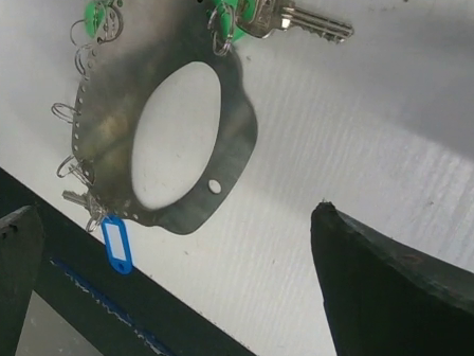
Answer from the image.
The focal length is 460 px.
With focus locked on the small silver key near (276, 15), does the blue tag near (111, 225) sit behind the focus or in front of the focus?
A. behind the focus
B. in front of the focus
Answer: A
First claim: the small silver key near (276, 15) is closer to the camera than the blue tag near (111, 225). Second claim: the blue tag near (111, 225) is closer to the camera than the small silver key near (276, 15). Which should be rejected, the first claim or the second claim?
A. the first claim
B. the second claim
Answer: B
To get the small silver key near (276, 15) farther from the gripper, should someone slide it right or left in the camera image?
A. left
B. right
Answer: B
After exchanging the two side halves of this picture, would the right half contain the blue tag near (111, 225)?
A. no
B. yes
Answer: B
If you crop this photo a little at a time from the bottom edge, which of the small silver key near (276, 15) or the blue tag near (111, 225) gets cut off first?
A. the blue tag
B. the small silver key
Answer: A
